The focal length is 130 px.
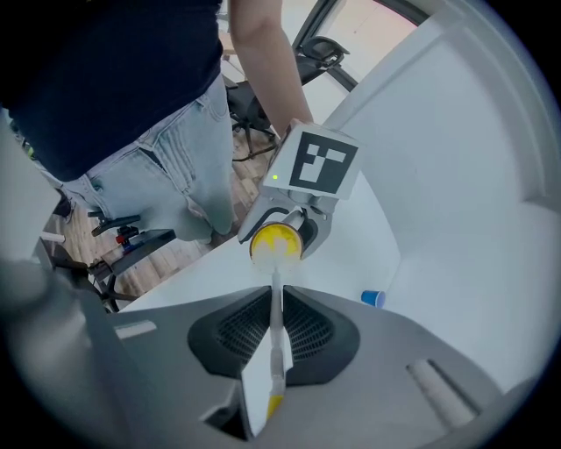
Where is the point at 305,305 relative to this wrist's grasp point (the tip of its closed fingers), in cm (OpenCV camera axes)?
(2.3, 0.0, -3.2)

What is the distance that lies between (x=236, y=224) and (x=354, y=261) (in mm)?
942

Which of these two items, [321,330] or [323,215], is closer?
[321,330]

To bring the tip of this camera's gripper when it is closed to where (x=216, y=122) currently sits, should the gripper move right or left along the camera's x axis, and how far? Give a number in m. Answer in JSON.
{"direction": "left", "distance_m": 0.098}

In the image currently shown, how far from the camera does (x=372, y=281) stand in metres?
0.475

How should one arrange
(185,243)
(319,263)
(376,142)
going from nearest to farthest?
(319,263) → (376,142) → (185,243)

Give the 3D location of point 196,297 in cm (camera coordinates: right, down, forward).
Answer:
(-20.6, 18.9, 26.8)

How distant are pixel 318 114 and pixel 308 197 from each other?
4.478 feet

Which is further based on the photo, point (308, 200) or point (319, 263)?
point (319, 263)

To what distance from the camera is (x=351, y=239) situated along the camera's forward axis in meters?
0.471

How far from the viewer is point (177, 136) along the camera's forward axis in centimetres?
12.1

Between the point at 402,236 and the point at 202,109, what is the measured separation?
123.2cm

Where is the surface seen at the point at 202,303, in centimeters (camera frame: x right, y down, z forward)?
(-4.6, 4.9, 6.4)

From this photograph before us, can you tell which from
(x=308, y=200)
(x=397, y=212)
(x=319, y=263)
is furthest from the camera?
(x=397, y=212)

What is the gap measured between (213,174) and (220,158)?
48mm

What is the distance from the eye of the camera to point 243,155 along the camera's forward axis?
1236 millimetres

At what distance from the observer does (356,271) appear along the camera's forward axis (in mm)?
451

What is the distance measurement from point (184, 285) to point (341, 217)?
54.2 cm

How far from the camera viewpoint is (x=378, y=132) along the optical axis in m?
0.639

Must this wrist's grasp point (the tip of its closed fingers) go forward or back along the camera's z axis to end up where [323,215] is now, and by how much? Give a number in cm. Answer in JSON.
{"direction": "forward", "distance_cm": 7.6}

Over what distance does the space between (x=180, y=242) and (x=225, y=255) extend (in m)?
0.874

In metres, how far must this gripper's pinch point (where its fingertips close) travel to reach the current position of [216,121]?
0.249

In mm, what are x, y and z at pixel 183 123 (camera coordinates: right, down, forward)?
(-117, -120, 117)

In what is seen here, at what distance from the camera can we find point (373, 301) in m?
0.377

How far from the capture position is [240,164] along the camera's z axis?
1.199 metres

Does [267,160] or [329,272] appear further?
[267,160]

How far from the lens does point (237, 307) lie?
0.222 ft
